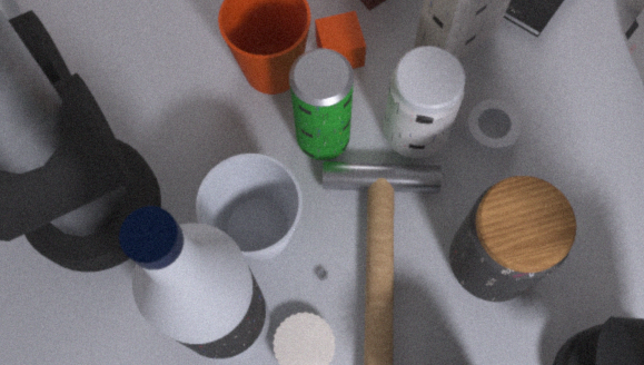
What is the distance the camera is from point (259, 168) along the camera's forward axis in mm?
634

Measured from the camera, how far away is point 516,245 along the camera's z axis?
0.538m

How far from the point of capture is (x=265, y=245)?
67.1 cm

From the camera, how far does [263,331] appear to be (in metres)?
0.618

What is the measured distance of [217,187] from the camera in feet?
2.073

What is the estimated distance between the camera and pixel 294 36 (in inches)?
27.92

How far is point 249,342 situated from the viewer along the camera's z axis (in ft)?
1.927

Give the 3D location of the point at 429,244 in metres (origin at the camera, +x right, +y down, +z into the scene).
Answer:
(0.101, 0.057, 0.673)

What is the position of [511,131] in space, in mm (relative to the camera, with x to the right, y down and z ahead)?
(182, -49, 688)

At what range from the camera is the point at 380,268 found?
0.640 metres

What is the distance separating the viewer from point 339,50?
69.3 centimetres
